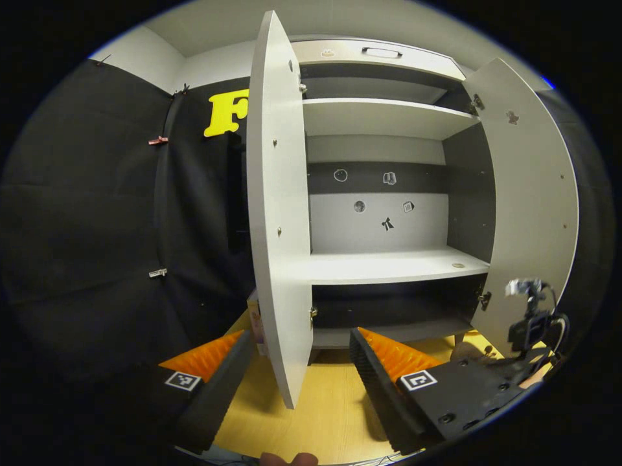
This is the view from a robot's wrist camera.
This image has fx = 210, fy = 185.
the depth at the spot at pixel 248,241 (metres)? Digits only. 0.932
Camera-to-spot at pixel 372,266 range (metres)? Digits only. 0.493
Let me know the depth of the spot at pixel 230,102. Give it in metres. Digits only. 0.815
